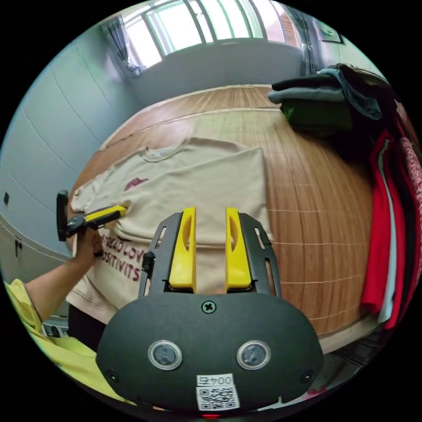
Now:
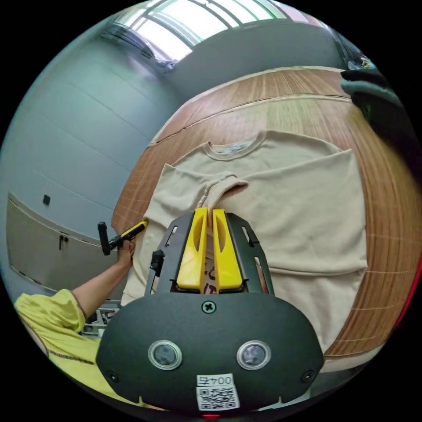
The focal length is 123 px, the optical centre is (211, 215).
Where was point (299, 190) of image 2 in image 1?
[203, 180]
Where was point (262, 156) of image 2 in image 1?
[181, 157]
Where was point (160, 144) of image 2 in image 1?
[108, 149]
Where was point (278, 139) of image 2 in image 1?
[198, 143]
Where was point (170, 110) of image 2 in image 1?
[126, 116]
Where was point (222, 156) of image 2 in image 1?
[153, 158]
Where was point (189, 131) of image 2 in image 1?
[133, 138]
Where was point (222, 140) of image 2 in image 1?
[157, 145]
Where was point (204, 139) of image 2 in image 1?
[143, 144]
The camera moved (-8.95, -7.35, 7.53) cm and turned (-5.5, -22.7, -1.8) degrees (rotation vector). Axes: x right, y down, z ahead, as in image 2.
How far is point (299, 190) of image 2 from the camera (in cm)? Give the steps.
Same point in image 1: (203, 180)
Lens distortion: too large to triangulate
Depth by eye ≈ 23.7 cm
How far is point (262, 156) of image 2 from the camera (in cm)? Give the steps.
Same point in image 1: (181, 157)
Lens distortion: too large to triangulate
Depth by eye ≈ 32.2 cm
